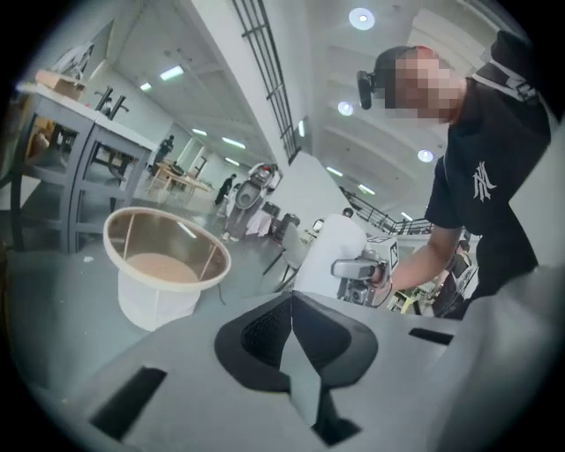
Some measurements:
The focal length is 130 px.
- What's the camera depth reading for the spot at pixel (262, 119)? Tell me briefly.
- The distance between the lens and the spot at pixel (262, 119) is 8.8 feet.
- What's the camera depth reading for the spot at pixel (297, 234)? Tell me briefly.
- The distance between the lens and the spot at pixel (297, 234) is 4.5 feet.
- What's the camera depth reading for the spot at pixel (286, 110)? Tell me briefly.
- The distance between the lens and the spot at pixel (286, 110) is 11.1 feet.
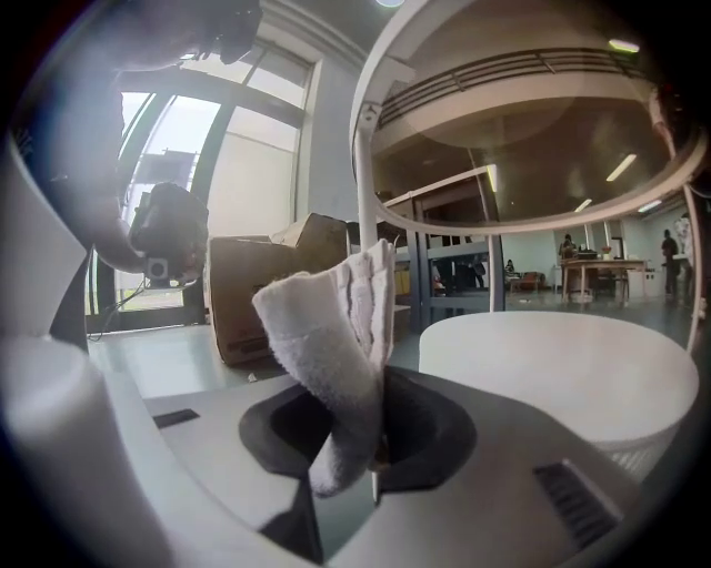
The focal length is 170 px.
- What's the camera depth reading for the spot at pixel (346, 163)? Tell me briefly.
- The distance between the lens and the spot at pixel (346, 163) is 6.6 feet.
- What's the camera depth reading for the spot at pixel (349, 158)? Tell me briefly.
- The distance between the lens and the spot at pixel (349, 158) is 6.7 feet.
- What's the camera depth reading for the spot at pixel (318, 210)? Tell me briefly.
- The distance between the lens and the spot at pixel (318, 210) is 5.5 feet.
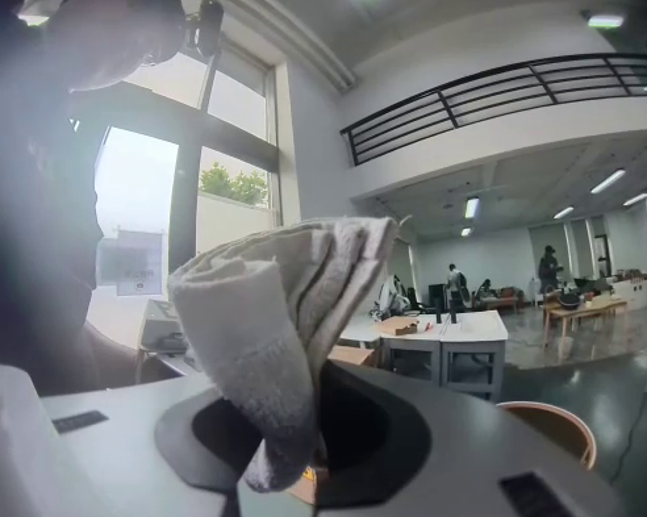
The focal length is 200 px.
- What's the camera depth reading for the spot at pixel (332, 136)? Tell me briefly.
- The distance between the lens and the spot at pixel (332, 136) is 9.6 feet.
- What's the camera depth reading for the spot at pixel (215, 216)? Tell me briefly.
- The distance between the lens and the spot at pixel (215, 216) is 5.1 feet.
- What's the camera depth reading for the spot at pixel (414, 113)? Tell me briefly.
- The distance between the lens and the spot at pixel (414, 113) is 8.5 feet.
